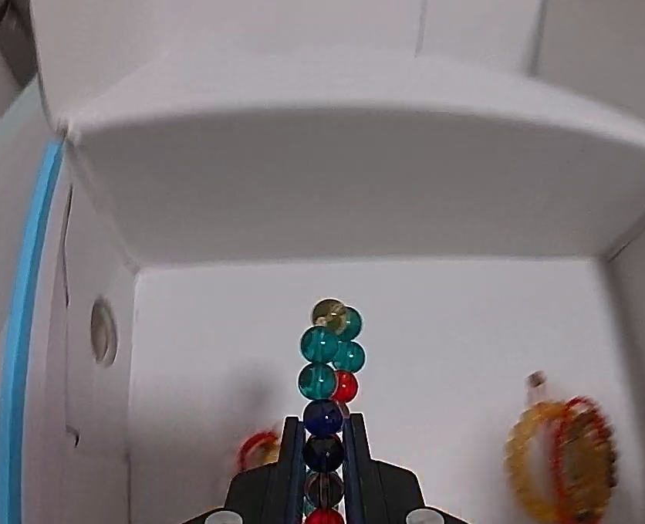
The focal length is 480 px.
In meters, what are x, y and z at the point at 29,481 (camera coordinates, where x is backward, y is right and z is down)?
(-0.117, -0.094, 0.066)

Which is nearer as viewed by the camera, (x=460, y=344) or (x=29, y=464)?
(x=29, y=464)

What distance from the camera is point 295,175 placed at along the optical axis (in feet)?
0.711

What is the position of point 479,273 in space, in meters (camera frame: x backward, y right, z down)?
(-0.290, 0.099, 0.006)

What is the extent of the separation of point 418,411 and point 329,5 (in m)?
0.322

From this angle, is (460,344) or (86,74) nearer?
(86,74)

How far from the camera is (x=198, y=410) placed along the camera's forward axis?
0.236 m

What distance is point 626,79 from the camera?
275 millimetres

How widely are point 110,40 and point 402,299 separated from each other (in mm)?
228

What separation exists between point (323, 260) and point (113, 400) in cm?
14.4

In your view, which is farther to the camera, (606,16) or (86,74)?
(606,16)

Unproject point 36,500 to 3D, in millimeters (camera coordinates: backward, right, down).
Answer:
(-118, -93, 73)

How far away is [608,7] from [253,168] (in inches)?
12.08

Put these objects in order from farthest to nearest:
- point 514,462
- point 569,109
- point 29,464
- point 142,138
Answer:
point 514,462 → point 569,109 → point 142,138 → point 29,464

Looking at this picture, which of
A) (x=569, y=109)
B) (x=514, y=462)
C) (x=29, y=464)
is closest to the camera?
(x=29, y=464)

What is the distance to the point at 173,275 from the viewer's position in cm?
27.2

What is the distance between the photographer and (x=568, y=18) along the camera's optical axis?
0.336 meters

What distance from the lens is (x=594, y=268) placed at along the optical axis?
0.303m

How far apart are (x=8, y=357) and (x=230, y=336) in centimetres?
14.0

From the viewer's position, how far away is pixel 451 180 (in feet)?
0.749

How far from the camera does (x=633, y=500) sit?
223 mm

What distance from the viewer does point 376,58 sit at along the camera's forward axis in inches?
14.96

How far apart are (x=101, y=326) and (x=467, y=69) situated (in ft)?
1.167
